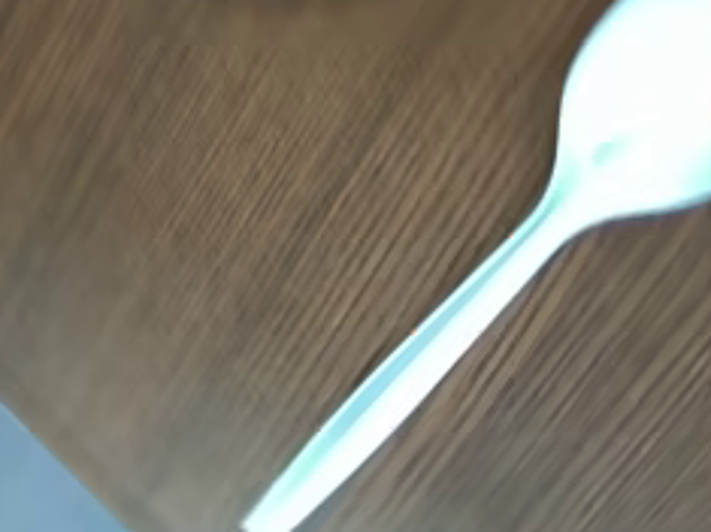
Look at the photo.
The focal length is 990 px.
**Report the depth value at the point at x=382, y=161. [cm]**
20.8 centimetres

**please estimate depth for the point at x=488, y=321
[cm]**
20.2 centimetres

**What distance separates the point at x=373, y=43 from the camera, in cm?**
20.7 centimetres

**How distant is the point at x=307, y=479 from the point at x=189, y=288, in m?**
0.051 metres

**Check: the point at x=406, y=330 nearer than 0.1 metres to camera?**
Nope

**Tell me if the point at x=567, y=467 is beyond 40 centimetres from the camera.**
Nope

